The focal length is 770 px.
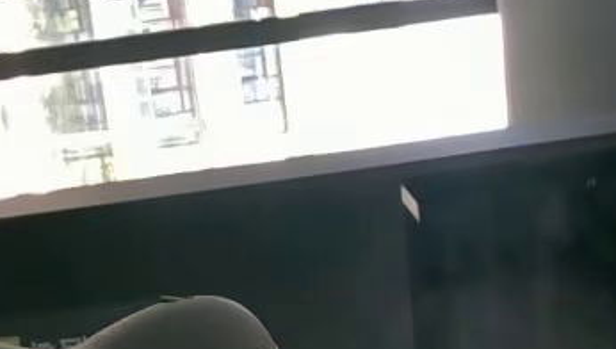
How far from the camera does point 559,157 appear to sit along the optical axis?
14.20 inches

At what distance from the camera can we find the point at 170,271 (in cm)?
34.3

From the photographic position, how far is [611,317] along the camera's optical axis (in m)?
0.382

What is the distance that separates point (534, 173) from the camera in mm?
360

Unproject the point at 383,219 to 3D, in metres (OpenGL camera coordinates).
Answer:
(0.032, -0.020, -0.351)

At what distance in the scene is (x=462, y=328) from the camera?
369 mm

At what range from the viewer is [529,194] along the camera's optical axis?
36.1cm

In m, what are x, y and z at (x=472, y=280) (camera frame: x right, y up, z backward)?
(0.073, -0.047, -0.364)

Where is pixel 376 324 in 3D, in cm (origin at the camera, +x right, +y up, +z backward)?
(3.0, -6.8, -36.2)

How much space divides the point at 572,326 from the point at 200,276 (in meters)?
0.175

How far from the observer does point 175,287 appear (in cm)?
34.6

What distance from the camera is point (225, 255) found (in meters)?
0.344

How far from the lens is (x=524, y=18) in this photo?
2.018 metres
